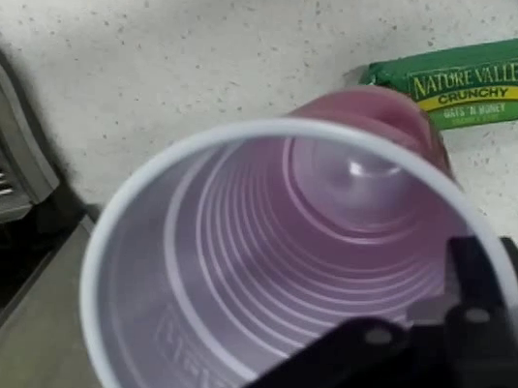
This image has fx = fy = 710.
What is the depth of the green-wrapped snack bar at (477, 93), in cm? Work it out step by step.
Real size ≈ 4.1 cm
Opposite edges: (469, 45), (483, 123)
Apparent size = √((483 − 469)² + (123 − 45)²) = 79 px
Distance from the camera = focal length × real size / apparent size = 710 × 4.1 / 79 = 36.8 cm
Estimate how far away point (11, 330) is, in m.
0.346
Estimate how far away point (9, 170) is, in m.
0.396
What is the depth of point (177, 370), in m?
0.178
